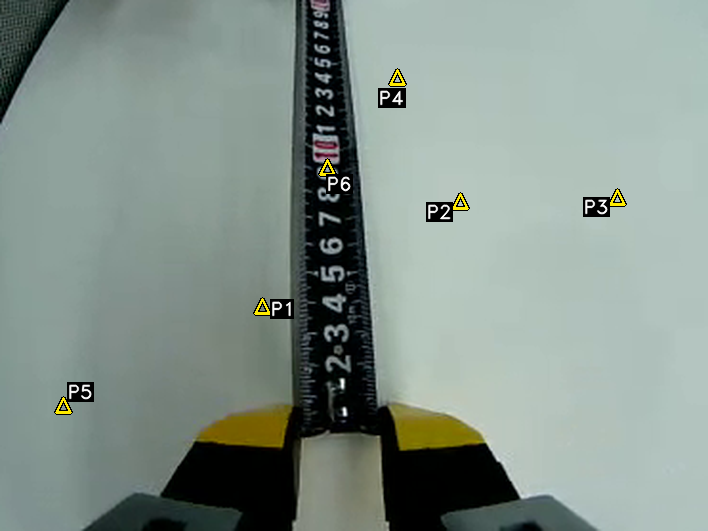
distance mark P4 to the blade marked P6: 0.073m
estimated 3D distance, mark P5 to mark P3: 0.261m
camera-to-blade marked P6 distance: 0.139m
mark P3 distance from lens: 0.160m
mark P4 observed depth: 0.177m
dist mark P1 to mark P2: 0.087m
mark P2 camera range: 0.158m
